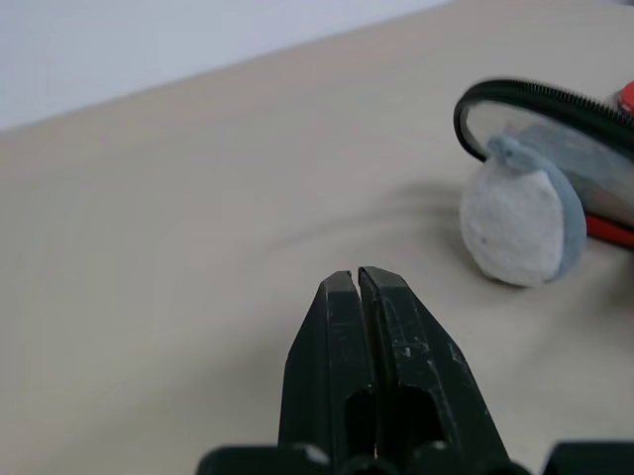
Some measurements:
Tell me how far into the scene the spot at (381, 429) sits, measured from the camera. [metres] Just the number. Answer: 0.06
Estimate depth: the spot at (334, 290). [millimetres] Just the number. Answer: 81
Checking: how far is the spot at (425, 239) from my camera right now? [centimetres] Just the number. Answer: 24
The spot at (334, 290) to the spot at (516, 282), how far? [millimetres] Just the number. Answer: 161
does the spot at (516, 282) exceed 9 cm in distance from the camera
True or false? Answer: true
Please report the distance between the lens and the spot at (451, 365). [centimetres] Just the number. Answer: 6
